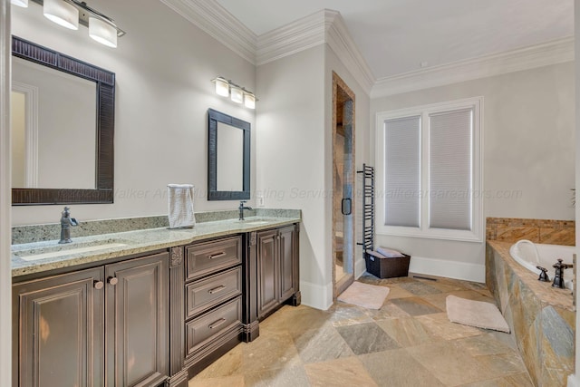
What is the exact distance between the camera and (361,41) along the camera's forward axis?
291 cm

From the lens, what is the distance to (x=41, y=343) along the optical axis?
3.27 ft

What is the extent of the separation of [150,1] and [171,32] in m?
0.22

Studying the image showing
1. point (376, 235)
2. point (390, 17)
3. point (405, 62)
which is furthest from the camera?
point (376, 235)

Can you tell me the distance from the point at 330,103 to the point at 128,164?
75.9 inches

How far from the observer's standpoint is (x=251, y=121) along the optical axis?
2.93 meters

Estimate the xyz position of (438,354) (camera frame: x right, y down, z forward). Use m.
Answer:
(1.08, 1.18, 1.86)

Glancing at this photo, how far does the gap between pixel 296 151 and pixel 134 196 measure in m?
1.56

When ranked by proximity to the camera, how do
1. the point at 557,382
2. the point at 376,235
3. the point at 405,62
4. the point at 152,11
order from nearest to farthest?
the point at 557,382 → the point at 152,11 → the point at 405,62 → the point at 376,235

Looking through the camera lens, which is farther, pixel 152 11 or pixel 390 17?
pixel 390 17

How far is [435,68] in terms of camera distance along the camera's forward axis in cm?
349

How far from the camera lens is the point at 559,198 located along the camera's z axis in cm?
298

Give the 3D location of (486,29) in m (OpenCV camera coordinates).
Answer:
(2.09, -1.75, 2.71)

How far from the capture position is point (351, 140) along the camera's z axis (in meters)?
3.30

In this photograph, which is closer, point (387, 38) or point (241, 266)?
point (241, 266)

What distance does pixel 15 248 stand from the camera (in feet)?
4.12

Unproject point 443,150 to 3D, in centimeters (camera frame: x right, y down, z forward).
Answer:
(215, -60, 357)

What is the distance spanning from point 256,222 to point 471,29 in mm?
3043

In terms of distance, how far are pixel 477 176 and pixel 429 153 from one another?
65cm

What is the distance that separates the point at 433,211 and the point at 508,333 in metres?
1.78

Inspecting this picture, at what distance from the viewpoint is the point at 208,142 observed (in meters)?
2.41

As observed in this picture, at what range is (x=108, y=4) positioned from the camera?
1691mm

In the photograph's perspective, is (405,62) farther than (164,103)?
Yes
